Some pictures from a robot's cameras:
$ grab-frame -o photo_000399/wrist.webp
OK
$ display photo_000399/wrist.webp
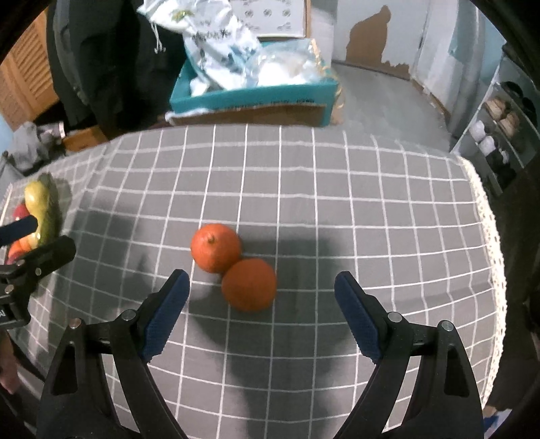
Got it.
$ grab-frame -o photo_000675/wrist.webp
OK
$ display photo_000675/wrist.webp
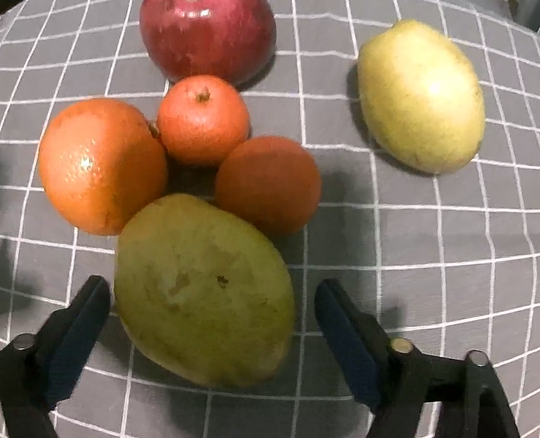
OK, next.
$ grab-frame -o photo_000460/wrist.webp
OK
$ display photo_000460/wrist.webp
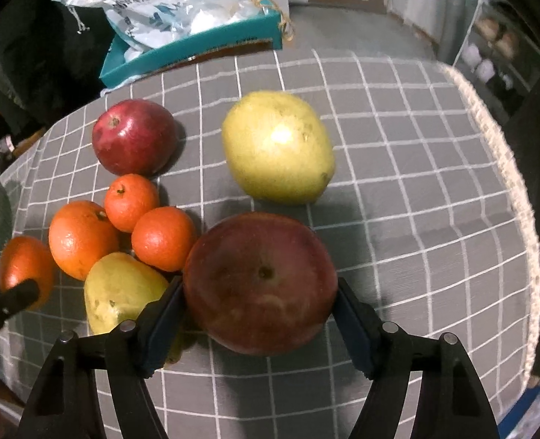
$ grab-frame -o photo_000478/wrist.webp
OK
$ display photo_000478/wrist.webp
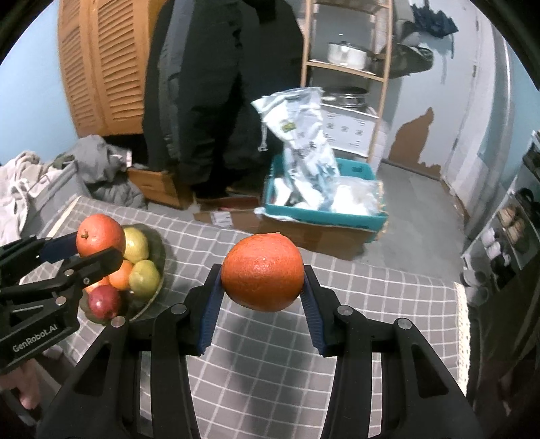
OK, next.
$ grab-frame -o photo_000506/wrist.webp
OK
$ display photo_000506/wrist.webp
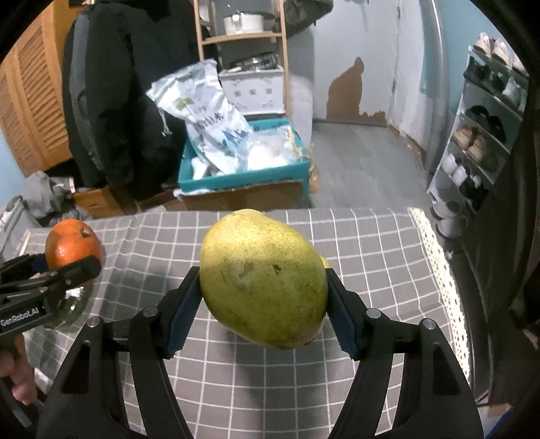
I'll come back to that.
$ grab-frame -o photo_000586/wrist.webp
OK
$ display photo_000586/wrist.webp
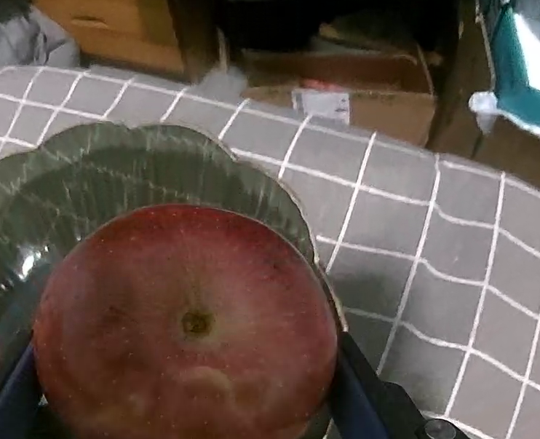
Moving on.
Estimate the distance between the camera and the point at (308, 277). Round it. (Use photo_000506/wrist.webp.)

Around 3 inches

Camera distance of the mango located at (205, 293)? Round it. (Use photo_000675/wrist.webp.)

Around 3 inches

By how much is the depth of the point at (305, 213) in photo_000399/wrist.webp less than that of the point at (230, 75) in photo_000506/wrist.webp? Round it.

14 inches

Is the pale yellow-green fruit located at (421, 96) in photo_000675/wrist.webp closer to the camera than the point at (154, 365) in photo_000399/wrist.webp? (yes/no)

Yes

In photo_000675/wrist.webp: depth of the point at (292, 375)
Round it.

Around 5 inches

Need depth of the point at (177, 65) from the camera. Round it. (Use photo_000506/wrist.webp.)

Around 20 inches

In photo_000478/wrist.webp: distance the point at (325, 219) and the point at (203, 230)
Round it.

Around 12 inches

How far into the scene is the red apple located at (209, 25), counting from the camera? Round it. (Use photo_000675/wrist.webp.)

Around 5 inches

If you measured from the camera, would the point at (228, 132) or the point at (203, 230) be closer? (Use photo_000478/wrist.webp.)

The point at (203, 230)

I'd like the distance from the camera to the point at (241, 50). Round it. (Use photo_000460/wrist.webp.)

Around 13 inches

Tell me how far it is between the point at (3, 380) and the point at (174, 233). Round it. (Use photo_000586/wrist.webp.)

Around 2 inches

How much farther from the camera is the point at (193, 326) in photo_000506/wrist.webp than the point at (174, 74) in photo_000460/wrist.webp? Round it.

3 inches

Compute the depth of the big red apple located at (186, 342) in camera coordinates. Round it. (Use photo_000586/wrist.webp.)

Around 3 inches

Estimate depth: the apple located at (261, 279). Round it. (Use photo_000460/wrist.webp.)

Around 3 inches

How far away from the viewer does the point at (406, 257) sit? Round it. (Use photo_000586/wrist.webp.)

Around 8 inches

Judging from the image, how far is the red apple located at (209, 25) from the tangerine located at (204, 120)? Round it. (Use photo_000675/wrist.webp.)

Around 2 inches

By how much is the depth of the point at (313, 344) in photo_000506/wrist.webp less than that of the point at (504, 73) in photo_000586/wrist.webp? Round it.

4 inches

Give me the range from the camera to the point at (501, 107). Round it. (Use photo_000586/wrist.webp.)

Around 14 inches

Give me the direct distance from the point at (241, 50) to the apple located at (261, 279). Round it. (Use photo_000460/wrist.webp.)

Around 16 inches

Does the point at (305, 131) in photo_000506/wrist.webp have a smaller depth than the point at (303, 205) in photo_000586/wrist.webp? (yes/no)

No

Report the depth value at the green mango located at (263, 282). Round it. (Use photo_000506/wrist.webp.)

Around 3 inches

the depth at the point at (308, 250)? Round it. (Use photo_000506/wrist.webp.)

Around 4 inches

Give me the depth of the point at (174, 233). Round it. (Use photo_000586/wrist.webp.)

Around 4 inches

